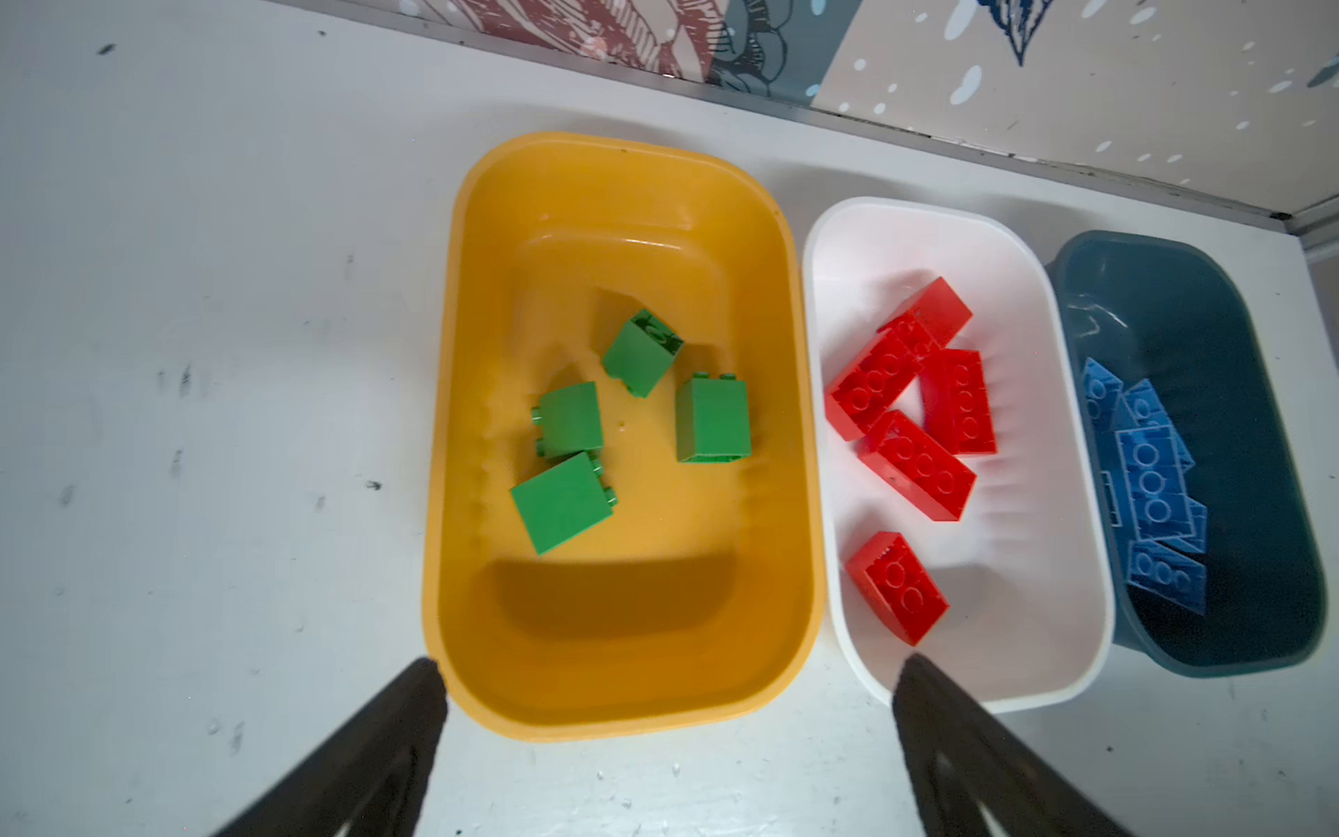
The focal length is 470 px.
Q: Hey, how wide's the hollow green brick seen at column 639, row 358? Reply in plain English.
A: Somewhere near 3 cm.
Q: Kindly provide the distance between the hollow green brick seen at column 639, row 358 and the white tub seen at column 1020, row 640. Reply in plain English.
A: Around 26 cm.
